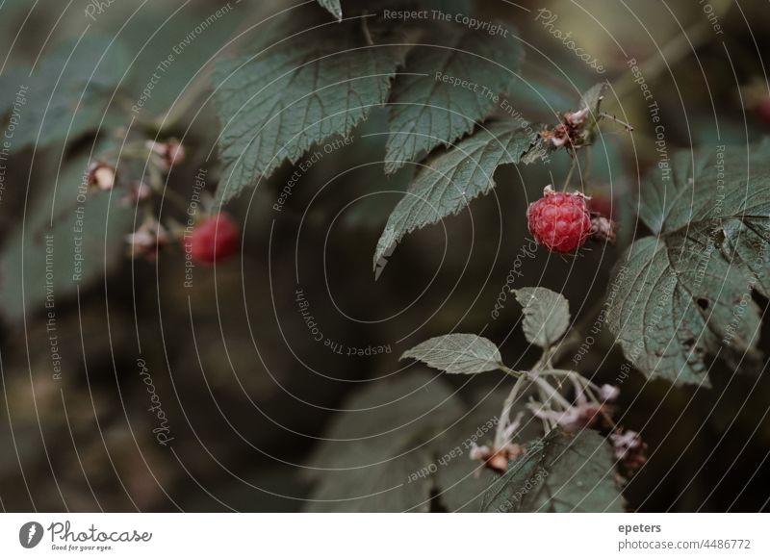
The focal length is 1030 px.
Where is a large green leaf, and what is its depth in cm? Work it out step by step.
Position in the image: (296, 98)
Opposite edges: (219, 148), (393, 38)
Apparent span = sqrt((393 - 219)^2 + (148 - 38)^2) = 206 px
Actual span: about 5.4 cm
Distance from the camera = focal length * actual span / apparent span = 1030 * 5.4 / 206 = 27.0 cm
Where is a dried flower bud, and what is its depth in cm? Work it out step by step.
Position in the image: (497, 456)
Opposite edges: (471, 457), (523, 453)
Apparent span = sqrt((523 - 471)^2 + (457 - 453)^2) = 52 px
Actual span: about 1.3 cm
Distance from the camera = focal length * actual span / apparent span = 1030 * 1.3 / 52 = 25.8 cm
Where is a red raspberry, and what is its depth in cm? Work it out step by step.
Position in the image: (559, 220)
Opposite edges: (533, 202), (585, 239)
Apparent span = sqrt((585 - 533)^2 + (239 - 202)^2) = 64 px
Actual span: about 1.6 cm
Distance from the camera = focal length * actual span / apparent span = 1030 * 1.6 / 64 = 25.8 cm
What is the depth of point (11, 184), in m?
0.34
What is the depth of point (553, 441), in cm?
27.1
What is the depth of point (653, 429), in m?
0.32
